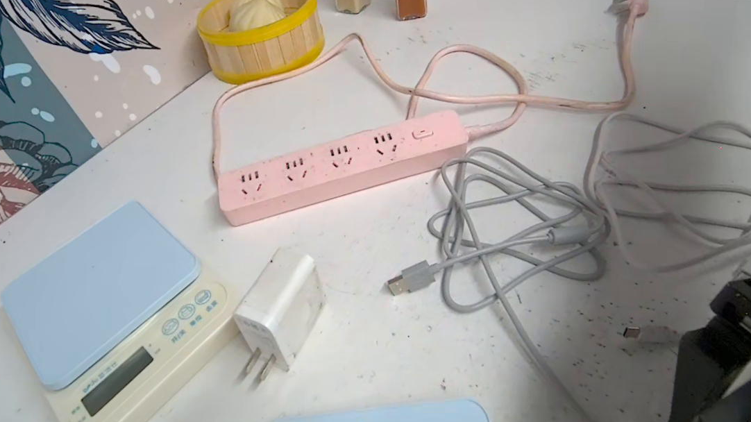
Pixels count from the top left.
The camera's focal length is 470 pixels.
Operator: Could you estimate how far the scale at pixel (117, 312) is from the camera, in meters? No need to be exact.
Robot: Maybe 0.34 m.
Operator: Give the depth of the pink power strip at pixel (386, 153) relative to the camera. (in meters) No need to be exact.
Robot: 0.42 m from the camera.
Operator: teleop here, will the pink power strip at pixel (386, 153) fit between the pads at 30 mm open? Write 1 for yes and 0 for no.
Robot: 0
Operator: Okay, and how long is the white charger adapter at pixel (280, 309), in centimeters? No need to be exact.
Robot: close to 9 cm
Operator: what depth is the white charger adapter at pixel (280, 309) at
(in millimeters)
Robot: I'd estimate 295 mm.
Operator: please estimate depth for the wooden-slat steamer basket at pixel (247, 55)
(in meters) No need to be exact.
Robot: Estimated at 0.59 m.
